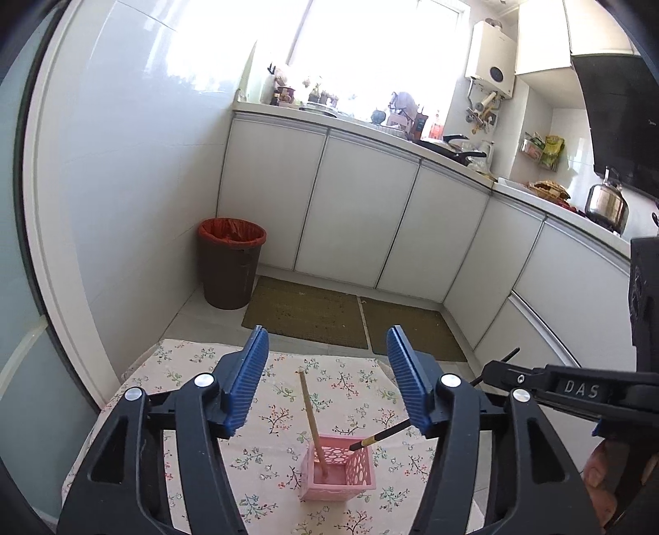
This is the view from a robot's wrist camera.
camera distance: the point at [417, 113] less than the point at [264, 291]?
A: Yes
B: No
-> B
camera distance: the point at [120, 340] less than the point at [332, 143]?
A: Yes
B: No
-> A
camera distance: the point at [303, 59] less than the point at [195, 345]?
A: Yes
B: No
-> B
I need the actual distance from the point at [344, 280] to the point at [264, 291], not the on-screen one.
A: 38cm
B: 64cm
-> A
what depth is the point at [344, 280] at
A: 122cm
B: 240cm
C: 472cm
-> A
Give an estimate of the distance between the point at [120, 340] and the point at [332, 143].
A: 98cm
B: 173cm
-> A
Compute the norm of the vector from the point at [303, 59] to the point at [195, 345].
A: 81cm
B: 171cm
C: 39cm
D: 18cm
-> B
